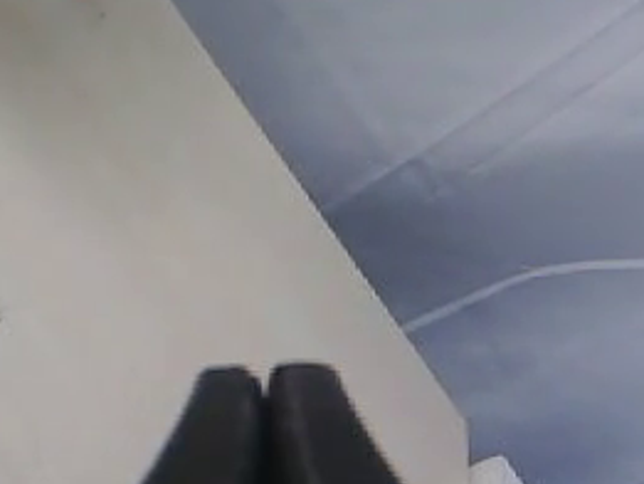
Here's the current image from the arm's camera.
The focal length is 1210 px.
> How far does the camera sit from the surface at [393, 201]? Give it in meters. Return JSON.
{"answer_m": 0.837}
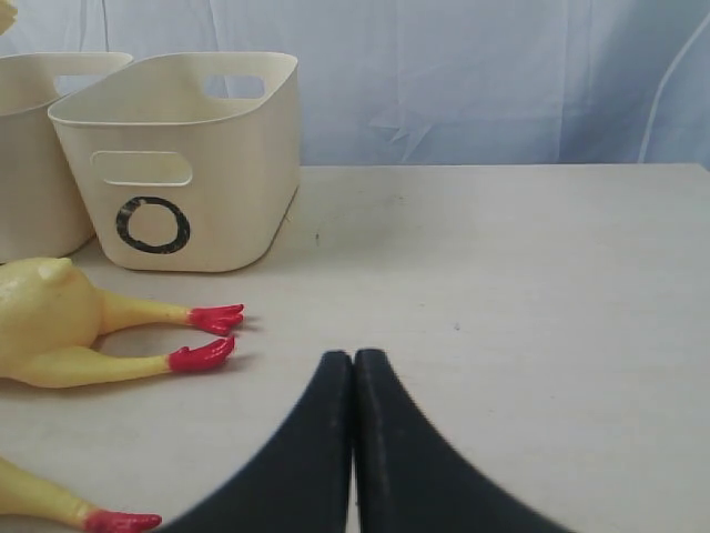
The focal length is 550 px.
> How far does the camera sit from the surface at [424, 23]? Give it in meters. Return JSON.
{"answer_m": 0.699}
